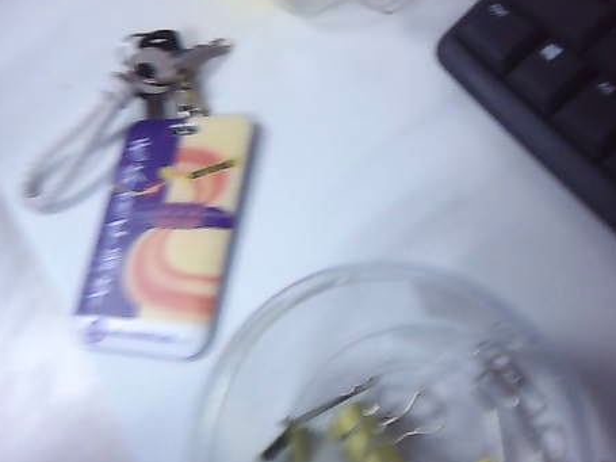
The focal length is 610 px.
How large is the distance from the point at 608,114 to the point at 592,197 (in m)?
0.027

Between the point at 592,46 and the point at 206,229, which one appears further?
the point at 206,229

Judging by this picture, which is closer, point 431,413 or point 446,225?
point 431,413

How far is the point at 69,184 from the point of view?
1.006ft

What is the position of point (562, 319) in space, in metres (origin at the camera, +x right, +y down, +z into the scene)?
(0.084, 0.029, 0.206)

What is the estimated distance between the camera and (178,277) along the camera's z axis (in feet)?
0.845

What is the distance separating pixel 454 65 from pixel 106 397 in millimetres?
194

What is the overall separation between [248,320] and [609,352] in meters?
0.128

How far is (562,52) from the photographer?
0.221 meters

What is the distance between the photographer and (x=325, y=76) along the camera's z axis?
0.280 metres

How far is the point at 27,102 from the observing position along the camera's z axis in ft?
1.131

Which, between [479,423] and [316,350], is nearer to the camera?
[479,423]

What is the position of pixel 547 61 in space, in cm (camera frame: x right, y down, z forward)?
(8.3, -5.8, 22.2)

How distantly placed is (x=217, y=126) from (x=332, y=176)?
62 millimetres

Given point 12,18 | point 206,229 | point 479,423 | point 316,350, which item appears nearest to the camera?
point 479,423

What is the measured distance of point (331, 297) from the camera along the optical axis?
9.31 inches

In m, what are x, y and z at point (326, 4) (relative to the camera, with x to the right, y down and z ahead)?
(0.009, -0.104, 0.292)

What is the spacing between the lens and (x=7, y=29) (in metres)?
0.380

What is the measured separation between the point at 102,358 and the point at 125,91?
12.8 centimetres

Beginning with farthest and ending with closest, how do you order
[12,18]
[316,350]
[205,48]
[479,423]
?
[12,18]
[205,48]
[316,350]
[479,423]

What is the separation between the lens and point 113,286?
10.52 inches

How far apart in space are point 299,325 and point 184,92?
0.132 m

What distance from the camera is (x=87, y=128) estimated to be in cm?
31.3
